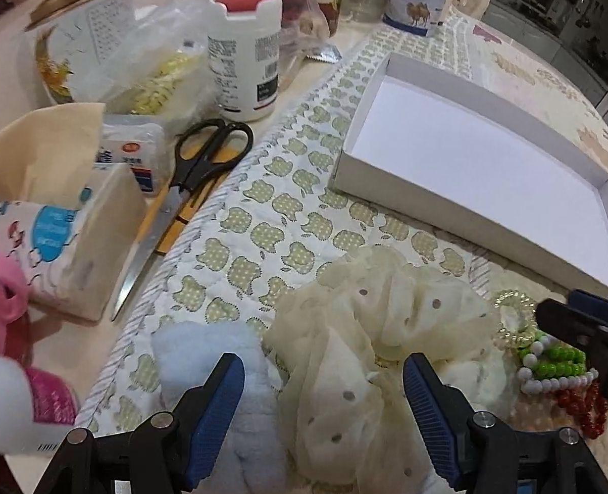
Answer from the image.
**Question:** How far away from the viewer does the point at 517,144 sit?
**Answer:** 11.0 inches or so.

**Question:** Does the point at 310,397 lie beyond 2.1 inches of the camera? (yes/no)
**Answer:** yes

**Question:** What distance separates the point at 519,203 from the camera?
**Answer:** Close to 8.9 inches.

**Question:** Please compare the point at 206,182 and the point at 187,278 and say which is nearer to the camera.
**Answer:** The point at 187,278 is the nearer one.

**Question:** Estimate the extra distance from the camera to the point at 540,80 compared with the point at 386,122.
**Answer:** I'd say 8.0 inches.

